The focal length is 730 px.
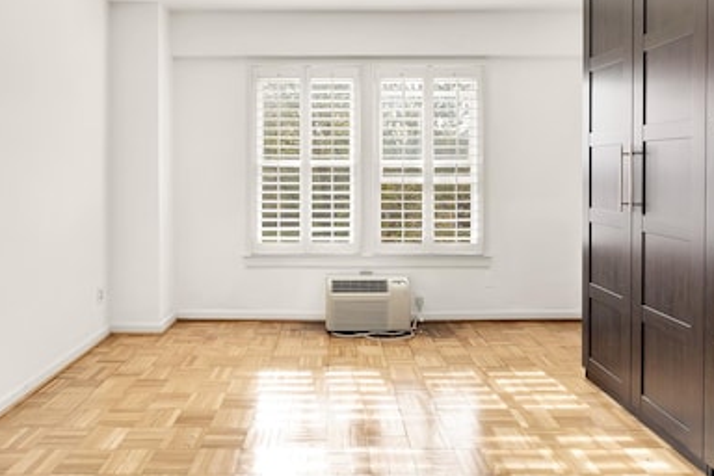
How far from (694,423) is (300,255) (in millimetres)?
3483

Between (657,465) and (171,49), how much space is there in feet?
14.8

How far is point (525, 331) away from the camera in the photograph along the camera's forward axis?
5.76 meters

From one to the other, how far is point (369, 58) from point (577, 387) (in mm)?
3050

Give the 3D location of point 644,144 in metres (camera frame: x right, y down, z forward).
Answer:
(1.39, -0.46, 3.53)

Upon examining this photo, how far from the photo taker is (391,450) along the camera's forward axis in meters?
3.30

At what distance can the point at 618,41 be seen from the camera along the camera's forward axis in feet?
12.3

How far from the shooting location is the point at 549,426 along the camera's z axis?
364 centimetres

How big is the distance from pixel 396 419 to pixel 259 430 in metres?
0.69

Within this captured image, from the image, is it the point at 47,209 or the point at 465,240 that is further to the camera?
the point at 465,240

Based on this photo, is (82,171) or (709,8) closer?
(709,8)

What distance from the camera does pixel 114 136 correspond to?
5.45 meters

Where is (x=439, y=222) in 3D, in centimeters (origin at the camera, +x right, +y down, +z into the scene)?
(68, -14, 606)

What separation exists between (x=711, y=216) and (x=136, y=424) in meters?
2.78

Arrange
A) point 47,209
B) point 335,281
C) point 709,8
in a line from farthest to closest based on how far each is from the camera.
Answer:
point 335,281
point 47,209
point 709,8

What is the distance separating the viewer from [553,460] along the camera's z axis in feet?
10.6

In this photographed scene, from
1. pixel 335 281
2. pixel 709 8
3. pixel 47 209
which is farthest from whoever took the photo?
pixel 335 281

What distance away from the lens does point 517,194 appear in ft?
19.9

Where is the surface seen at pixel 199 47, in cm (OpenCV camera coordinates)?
(-128, -155, 576)

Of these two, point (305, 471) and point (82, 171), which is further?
point (82, 171)

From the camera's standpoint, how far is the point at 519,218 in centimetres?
609

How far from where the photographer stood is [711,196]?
2.96 m

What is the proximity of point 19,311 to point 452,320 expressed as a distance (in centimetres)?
341
